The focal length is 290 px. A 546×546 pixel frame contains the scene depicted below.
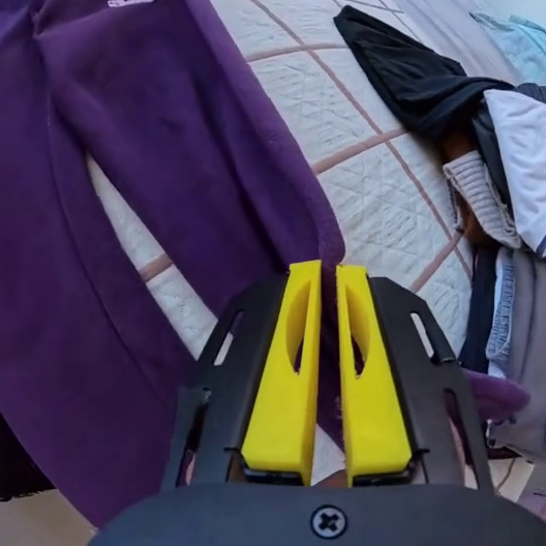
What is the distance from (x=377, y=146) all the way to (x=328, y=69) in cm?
13.1

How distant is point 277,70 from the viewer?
0.309m

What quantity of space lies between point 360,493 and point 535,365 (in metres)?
0.258

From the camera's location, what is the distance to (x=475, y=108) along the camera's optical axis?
0.293m

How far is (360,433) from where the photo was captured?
0.060 meters

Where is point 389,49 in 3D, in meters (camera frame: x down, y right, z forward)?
(-0.386, 0.170, 0.384)

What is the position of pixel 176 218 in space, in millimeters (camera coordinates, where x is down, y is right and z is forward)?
(-44, -79, 232)

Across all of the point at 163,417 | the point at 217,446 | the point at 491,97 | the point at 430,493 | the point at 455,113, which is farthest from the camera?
the point at 455,113

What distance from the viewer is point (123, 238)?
21.9 centimetres

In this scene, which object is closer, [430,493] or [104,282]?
[430,493]

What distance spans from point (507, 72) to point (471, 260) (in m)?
0.930

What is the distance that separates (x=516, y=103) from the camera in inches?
9.00

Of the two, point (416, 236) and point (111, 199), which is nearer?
point (111, 199)

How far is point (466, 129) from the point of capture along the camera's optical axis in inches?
12.21

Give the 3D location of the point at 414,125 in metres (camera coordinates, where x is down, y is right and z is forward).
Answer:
(-0.209, 0.182, 0.340)

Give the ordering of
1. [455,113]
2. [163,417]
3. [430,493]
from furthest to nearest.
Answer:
[455,113] → [163,417] → [430,493]

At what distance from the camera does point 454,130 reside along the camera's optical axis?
1.036 ft

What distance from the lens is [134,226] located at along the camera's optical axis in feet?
0.736

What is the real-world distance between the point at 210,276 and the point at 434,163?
34.2 cm

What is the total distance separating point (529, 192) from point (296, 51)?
0.335 m

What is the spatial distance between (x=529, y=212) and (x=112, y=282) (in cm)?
38.1

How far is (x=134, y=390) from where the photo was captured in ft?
0.611

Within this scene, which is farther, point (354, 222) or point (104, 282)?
point (354, 222)
